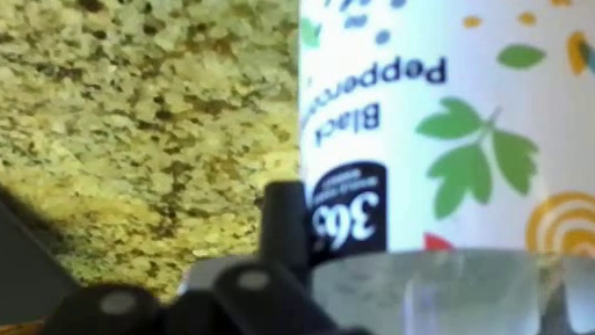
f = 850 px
**Question:** Estimate the camera's range to the bottle at (469, 66).
[1] 2.9 inches
[2] 5.4 inches
[3] 1.5 inches
**Answer:** [2]

**Question:** How far is it from point (543, 201) over to the bottle at (469, 66)?
[1] 1.0 inches
[2] 1.6 inches
**Answer:** [1]

**Question:** What's the camera depth reading for point (122, 51)?
[1] 3.1 inches
[2] 7.6 inches
[3] 11.8 inches
[4] 4.9 inches
**Answer:** [3]

**Question:** What's farther from the viewpoint: point (287, 330) or point (4, 88)?
[1] point (4, 88)
[2] point (287, 330)
**Answer:** [1]

**Question:** Find the distance between point (73, 264) and the camera.
[1] 17.7 inches
[2] 6.3 inches
[3] 3.8 inches
[4] 10.6 inches
**Answer:** [1]

**Question:** For this image, determine the depth of point (49, 162).
[1] 14.4 inches
[2] 56.3 inches
[3] 35.8 inches
[4] 22.7 inches
**Answer:** [1]

**Question:** Estimate how far from the lens point (543, 201) is.
[1] 5.1 inches
[2] 3.0 inches
**Answer:** [1]

**Question:** Along the viewing direction, how far away is point (391, 318)?
[1] 5.1 inches
[2] 9.8 inches
**Answer:** [1]

